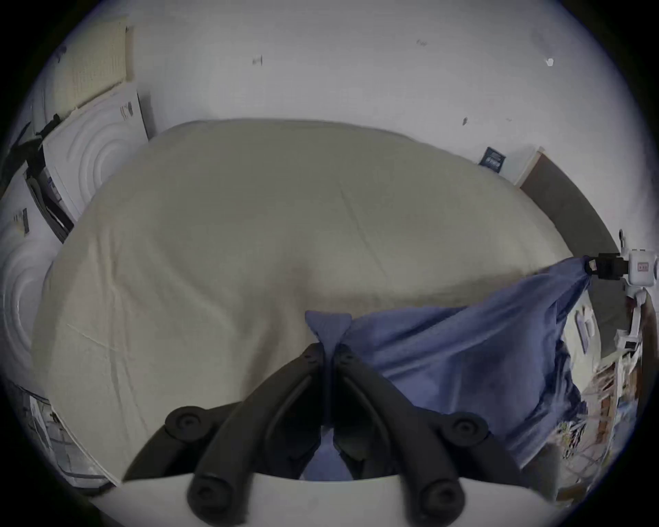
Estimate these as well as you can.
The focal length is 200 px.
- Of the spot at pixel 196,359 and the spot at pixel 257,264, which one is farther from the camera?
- I think the spot at pixel 257,264.
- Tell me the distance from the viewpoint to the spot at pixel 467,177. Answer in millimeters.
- It's roughly 568 mm from the lens.
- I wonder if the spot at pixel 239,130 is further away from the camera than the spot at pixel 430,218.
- Yes.
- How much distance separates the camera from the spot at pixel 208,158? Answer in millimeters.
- Maybe 391 mm.
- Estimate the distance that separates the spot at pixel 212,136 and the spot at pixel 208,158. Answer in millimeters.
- Straight line: 214 mm.
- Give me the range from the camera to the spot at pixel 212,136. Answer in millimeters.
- Estimated at 492 mm.
